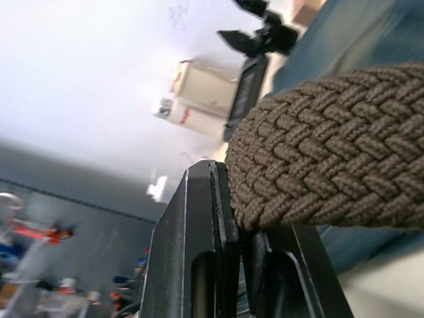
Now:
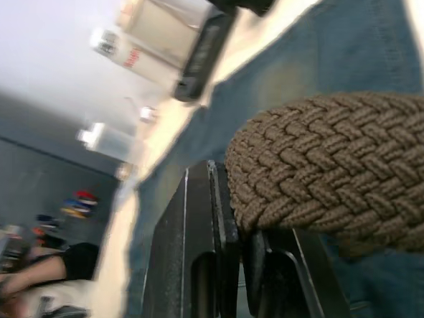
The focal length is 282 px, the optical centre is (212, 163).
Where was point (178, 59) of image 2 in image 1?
[223, 110]
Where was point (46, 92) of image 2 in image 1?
[117, 159]
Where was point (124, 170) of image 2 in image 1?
hidden
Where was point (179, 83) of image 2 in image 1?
[226, 126]
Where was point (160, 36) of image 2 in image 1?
[206, 93]
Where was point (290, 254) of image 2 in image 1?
on the gripper
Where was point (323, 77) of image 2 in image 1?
hidden
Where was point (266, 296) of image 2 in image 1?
on the gripper
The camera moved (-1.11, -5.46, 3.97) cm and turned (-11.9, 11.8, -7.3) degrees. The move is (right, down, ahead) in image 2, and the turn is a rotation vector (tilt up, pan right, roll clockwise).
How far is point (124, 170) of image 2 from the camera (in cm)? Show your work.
Match in image 1: hidden, so can't triangulate
Estimated depth: about 76.1 cm
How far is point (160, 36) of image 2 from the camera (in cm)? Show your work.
Match in image 1: (206, 93)
Lens distortion: small
Without the rotation = (206, 93) rotated by (11.9, -11.8, 7.3) degrees = (158, 20)
Shift in y = 20 - 36 = -16 px
Pixels from centre = 20 - 163 = -143 px
Depth = (focal length * move down - pixels from centre * move ahead) / shift = (282 * (-5.46) - (-143) * 3.97) / (-16) = (-1539.72 - (-567.71)) / (-16) = -972.01 / (-16) = 60.8 cm
